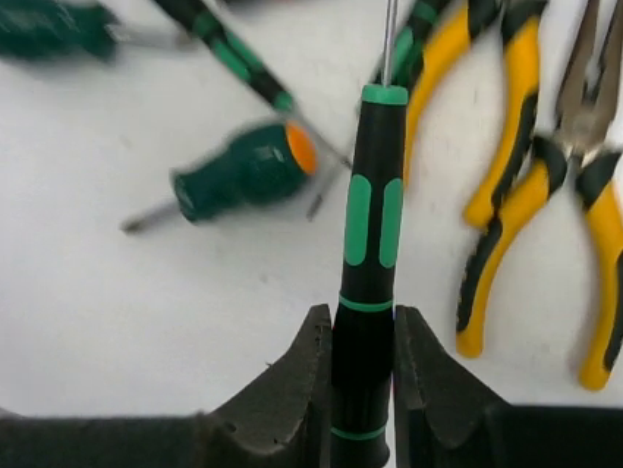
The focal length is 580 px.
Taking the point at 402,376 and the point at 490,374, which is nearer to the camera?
the point at 402,376

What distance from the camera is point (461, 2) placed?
23.4 centimetres

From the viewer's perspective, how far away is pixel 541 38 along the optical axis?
23.0 centimetres

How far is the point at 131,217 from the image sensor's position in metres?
0.28

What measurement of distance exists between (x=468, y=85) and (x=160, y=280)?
164 millimetres

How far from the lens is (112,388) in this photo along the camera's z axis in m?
0.28

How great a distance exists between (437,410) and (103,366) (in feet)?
0.78

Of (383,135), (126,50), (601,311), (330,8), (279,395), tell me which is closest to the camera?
(279,395)

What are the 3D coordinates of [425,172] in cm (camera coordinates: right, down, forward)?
(4.9, -2.6, 24.4)

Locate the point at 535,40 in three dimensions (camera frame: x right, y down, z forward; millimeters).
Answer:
(89, -77, 222)

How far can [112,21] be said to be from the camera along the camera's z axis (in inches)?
10.32

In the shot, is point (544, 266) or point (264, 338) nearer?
point (544, 266)

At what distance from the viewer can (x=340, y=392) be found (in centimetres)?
13.1

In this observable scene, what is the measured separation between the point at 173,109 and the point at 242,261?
0.253ft

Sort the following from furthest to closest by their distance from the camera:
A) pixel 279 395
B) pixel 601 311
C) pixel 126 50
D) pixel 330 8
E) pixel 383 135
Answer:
pixel 126 50 > pixel 330 8 > pixel 601 311 > pixel 383 135 > pixel 279 395

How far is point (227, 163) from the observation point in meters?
0.24

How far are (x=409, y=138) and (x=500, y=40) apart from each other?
5.7cm

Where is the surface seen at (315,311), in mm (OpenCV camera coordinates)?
(1, 20, 146)

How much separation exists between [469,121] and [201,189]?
11.5 cm

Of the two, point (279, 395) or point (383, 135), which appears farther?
point (383, 135)

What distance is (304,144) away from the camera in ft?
0.76

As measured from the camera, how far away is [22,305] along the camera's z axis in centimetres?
29.6
